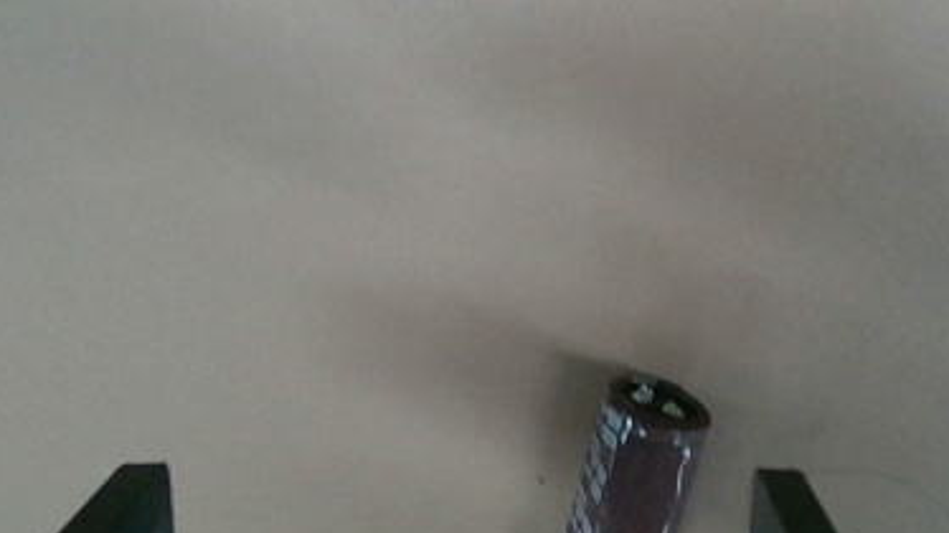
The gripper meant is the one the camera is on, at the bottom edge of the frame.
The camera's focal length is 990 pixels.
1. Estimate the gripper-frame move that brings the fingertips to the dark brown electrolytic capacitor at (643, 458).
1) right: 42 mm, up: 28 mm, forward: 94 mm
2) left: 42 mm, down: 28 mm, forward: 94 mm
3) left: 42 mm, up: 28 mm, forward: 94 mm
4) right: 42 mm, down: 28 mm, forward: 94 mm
4) right: 42 mm, down: 28 mm, forward: 94 mm
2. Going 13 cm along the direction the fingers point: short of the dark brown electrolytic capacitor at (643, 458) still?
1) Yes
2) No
2) No
